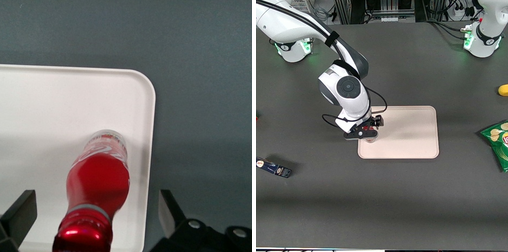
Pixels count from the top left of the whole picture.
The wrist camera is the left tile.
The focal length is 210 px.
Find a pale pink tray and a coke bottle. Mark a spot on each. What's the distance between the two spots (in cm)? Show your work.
Pale pink tray: at (14, 116), depth ≈ 28.1 cm
Coke bottle: at (98, 181), depth ≈ 13.9 cm
Difference in the image plane ≈ 12.9 cm
Depth difference = 28.1 − 13.9 = 14.2 cm
Distance = √(difference in the image plane² + depth difference²) = √(12.9² + 14.2²) = 19.2 cm
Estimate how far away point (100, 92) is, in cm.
27.3
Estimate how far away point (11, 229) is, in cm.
10.6
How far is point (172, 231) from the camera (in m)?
0.105
